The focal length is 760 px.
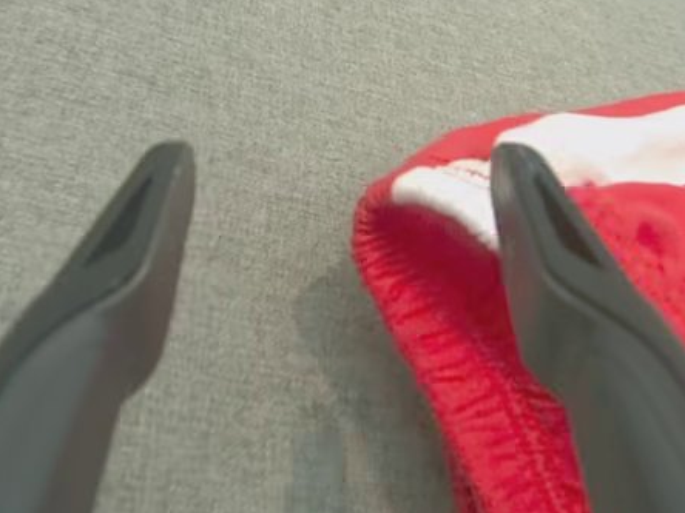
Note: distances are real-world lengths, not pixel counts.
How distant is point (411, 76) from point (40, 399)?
173 millimetres

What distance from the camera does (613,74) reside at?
27.1 cm

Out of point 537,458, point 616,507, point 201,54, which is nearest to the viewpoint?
point 616,507

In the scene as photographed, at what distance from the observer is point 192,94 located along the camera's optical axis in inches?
7.30

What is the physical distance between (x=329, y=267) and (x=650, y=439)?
10.6cm

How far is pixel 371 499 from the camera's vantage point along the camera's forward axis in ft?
0.485

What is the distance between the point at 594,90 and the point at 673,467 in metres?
0.212

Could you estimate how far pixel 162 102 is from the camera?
0.180m

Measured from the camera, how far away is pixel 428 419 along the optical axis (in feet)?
0.527

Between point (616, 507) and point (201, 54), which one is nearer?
point (616, 507)

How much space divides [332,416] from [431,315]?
30 mm

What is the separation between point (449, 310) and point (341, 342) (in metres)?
0.031

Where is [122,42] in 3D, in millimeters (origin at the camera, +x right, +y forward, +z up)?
(-57, 187, 55)

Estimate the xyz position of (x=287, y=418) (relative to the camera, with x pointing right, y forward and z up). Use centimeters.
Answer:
(-1.0, 15.0, -3.0)

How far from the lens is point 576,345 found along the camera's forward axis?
8.3 centimetres

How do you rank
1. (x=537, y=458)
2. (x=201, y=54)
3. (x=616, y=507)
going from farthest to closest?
1. (x=201, y=54)
2. (x=537, y=458)
3. (x=616, y=507)

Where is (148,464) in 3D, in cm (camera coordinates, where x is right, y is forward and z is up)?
(-3.3, 13.6, -3.5)

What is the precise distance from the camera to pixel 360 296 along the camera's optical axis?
170mm

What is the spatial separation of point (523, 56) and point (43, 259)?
0.177 m

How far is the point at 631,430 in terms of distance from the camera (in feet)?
0.239

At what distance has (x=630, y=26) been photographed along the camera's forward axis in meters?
0.307

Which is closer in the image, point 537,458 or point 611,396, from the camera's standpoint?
point 611,396
